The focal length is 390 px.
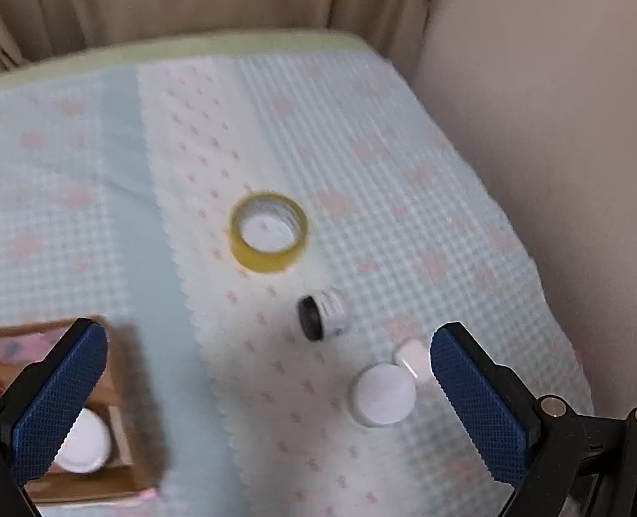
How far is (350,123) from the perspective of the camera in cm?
62.2

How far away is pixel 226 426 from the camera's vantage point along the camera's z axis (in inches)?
14.58

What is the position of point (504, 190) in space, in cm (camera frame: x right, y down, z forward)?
(41.5, -13.9, 77.7)

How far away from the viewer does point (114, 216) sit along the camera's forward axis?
1.554 feet

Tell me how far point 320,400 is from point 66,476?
0.939 ft

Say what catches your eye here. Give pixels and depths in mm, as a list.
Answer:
- white earbud case [415,359]: 426 mm
- yellow tape roll [270,233]: 496 mm
- white round jar [383,394]: 402 mm

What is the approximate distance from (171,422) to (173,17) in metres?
0.73

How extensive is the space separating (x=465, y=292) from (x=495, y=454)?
0.43 meters

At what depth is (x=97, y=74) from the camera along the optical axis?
57.4cm

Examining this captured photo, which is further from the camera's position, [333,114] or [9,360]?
[333,114]

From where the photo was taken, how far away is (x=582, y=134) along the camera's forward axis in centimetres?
54.3

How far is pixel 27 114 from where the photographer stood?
0.50m

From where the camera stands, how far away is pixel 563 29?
19.49 inches

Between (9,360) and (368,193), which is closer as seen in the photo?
(9,360)

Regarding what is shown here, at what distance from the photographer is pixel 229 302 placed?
1.451 ft

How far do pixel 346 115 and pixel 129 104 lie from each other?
376mm

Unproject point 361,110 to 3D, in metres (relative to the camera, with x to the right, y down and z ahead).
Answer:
(0.080, -0.257, 0.644)

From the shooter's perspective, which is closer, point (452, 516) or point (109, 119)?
point (452, 516)
